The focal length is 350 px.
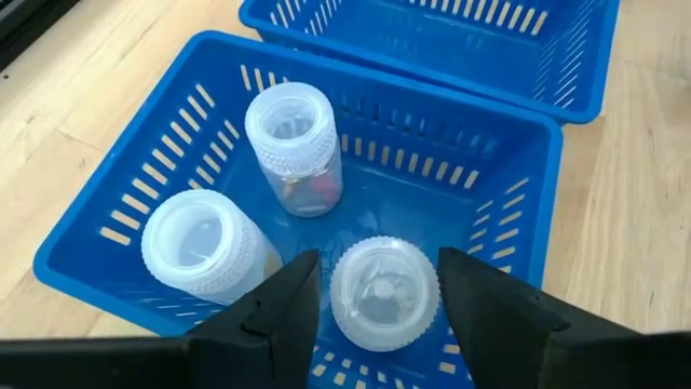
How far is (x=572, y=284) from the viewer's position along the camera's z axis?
0.16 m

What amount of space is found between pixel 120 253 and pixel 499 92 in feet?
0.51

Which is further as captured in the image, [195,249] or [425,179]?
[425,179]

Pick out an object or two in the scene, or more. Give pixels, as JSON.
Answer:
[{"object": "ribbed cap", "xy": [343, 308]}, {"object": "bright-blue tray", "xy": [163, 162]}, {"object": "tiny white vial", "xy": [383, 294]}]

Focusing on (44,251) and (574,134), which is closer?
(44,251)

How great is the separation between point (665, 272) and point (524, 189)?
92 millimetres

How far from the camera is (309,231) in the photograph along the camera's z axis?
0.558 ft

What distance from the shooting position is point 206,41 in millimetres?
146

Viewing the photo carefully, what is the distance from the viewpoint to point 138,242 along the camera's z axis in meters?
0.14

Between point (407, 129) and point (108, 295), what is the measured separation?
0.12 metres

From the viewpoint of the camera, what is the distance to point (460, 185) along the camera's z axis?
169 mm

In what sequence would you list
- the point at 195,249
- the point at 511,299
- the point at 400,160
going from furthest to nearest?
1. the point at 400,160
2. the point at 195,249
3. the point at 511,299

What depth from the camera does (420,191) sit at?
17.6 cm

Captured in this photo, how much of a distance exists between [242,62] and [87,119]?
120 millimetres

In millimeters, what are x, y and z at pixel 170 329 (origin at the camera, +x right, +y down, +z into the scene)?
(-52, 38, 101)

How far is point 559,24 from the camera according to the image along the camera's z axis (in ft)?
0.62

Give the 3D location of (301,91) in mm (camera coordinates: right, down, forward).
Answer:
(-17, -38, 124)

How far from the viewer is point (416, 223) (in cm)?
17.0
